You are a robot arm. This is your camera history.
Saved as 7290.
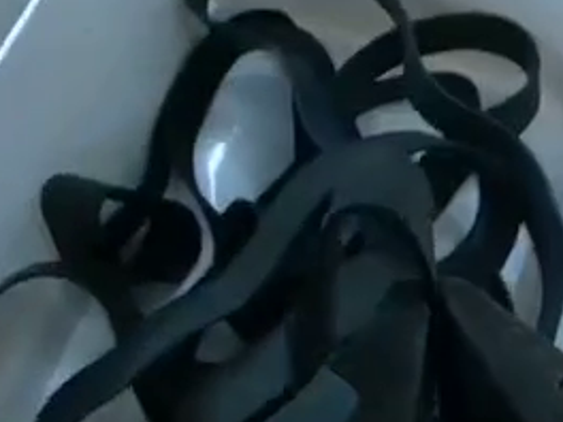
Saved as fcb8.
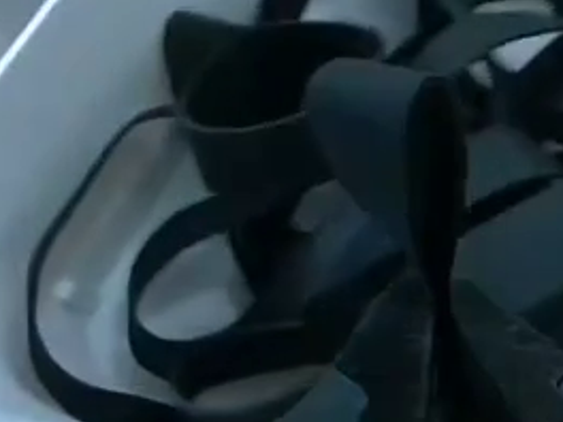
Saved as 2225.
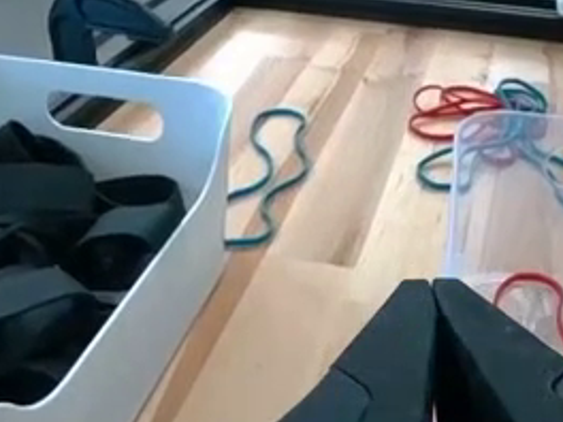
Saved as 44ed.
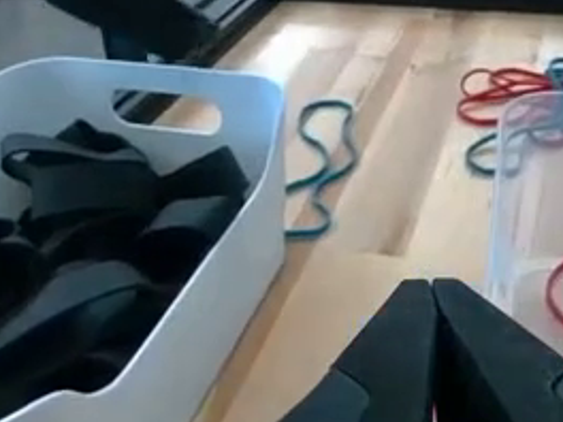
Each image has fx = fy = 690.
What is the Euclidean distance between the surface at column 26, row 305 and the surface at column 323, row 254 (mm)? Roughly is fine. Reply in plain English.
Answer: Taking depth into account, the surface at column 26, row 305 and the surface at column 323, row 254 are 139 mm apart.
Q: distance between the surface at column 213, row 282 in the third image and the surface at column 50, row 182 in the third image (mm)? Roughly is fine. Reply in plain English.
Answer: As the crow flies, the surface at column 213, row 282 in the third image to the surface at column 50, row 182 in the third image is 78 mm.
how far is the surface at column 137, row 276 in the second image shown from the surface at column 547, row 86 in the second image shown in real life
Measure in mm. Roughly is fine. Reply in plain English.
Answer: Measured in 3D, the distance from the surface at column 547, row 86 in the second image shown to the surface at column 137, row 276 in the second image shown is 106 mm.
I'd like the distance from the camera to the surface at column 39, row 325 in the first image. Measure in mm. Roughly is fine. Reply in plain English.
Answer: The camera is separated from the surface at column 39, row 325 in the first image by 183 mm.
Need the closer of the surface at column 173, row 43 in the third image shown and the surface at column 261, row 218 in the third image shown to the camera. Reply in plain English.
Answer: Measured from the camera, the closer of the surface at column 173, row 43 in the third image shown and the surface at column 261, row 218 in the third image shown is the surface at column 261, row 218 in the third image shown.
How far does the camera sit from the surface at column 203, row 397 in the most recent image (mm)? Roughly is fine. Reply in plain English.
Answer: Seen from the camera, the surface at column 203, row 397 in the most recent image lies at a depth of 262 mm.
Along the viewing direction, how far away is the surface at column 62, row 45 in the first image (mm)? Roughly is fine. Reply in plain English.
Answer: The estimated depth of the surface at column 62, row 45 in the first image from the camera is 169 mm.
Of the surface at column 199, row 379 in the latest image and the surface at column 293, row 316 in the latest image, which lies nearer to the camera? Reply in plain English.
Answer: Comparing the surface at column 199, row 379 in the latest image with the surface at column 293, row 316 in the latest image, the nearer to the camera is the surface at column 199, row 379 in the latest image.
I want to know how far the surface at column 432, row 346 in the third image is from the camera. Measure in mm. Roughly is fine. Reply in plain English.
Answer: The camera sees the surface at column 432, row 346 in the third image at a depth of 79 mm.
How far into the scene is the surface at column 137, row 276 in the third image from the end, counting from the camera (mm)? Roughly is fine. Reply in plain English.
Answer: The depth of the surface at column 137, row 276 in the third image from the end is 167 mm.
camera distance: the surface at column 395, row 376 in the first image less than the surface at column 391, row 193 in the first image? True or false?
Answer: true
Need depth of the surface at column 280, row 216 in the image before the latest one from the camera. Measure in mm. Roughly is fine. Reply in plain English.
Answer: From the lens, the surface at column 280, row 216 in the image before the latest one is about 356 mm away.
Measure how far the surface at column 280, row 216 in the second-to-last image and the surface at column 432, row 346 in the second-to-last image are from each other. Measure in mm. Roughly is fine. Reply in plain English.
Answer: The segment joining the surface at column 280, row 216 in the second-to-last image and the surface at column 432, row 346 in the second-to-last image has a length of 277 mm.
